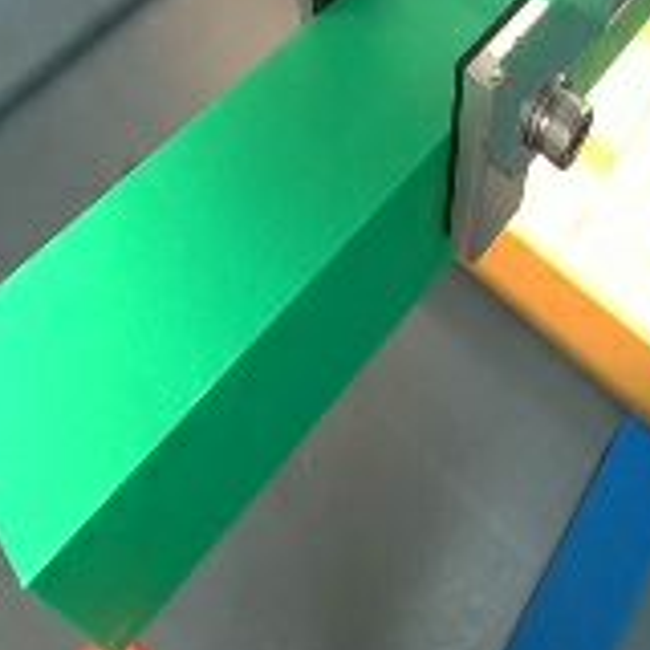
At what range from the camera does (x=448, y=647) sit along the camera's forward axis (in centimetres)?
31.7

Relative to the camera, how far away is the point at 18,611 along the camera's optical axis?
33.4 centimetres

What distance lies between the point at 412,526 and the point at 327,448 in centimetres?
5.7

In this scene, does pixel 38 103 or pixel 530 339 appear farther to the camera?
pixel 38 103

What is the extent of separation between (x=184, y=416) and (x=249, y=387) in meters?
0.014

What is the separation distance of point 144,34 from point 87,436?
45.2cm

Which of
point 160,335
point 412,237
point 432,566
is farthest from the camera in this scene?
point 432,566

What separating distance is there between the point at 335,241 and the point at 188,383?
0.030 metres

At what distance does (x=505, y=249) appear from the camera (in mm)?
363

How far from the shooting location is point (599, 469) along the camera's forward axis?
31.1cm

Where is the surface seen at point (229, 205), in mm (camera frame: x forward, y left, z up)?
(112, 16, 16)

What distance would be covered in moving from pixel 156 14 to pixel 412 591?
38.2 centimetres

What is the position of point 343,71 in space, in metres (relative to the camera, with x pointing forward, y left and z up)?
(0.127, -0.004, 0.039)

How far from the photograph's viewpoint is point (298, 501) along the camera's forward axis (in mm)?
349

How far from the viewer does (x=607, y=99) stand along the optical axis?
381 mm

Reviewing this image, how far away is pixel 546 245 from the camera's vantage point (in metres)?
0.341

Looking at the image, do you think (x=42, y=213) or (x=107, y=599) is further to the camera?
(x=42, y=213)

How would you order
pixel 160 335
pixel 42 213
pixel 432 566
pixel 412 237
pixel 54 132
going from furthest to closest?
pixel 54 132 > pixel 42 213 > pixel 432 566 > pixel 412 237 > pixel 160 335

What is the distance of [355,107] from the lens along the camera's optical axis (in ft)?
0.400

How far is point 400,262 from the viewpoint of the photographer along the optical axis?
13.0 cm

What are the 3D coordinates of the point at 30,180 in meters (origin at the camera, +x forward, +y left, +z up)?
(0.443, 0.199, 0.074)

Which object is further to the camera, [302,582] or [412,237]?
[302,582]

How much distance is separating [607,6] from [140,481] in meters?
0.096
